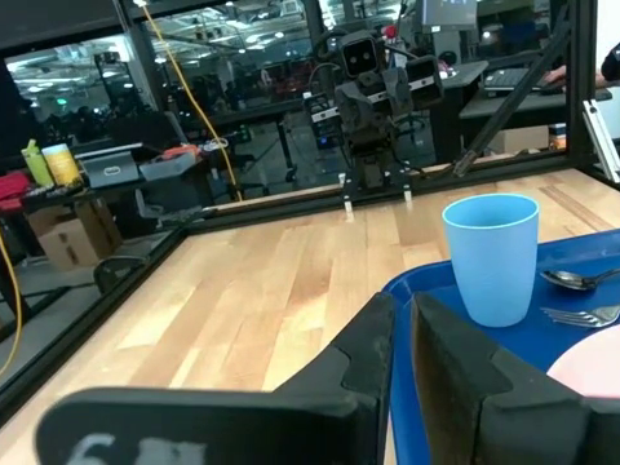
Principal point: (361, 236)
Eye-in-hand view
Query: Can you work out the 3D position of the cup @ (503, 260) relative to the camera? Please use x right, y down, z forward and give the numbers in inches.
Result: (4.4, 0.7, 13.0)
